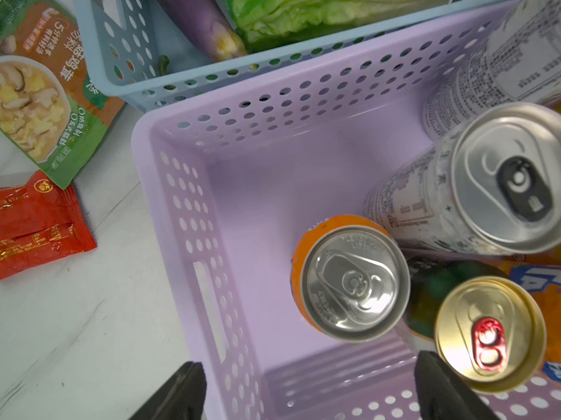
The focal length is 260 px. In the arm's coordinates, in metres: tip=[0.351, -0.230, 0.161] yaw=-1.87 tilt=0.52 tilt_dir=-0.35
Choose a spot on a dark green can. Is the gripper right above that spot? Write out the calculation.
Dark green can: at (490, 331)
Going straight down, the gripper lands at: (287, 291)
Error right in the image ≈ 0.097 m
Error up in the image ≈ 0.003 m
Image right, in the arm's axes = (cos(yaw), sin(yaw)) = (cos(-1.87), sin(-1.87)) = (-0.295, -0.956)
Image up, in the arm's axes = (-sin(yaw), cos(yaw)) = (0.956, -0.295)
Move = error right × image right + error up × image up = 0.097 × (-0.295, -0.956) + 0.003 × (0.956, -0.295) = (-0.026, -0.094) m
New position = tip + move = (0.351, -0.230) + (-0.026, -0.094) = (0.325, -0.324) m
Length of the move = √((-0.026)² + (-0.094)²) = 0.098 m
Lined up (within 0.02 m)? 0.098 ≥ 0.02, so no
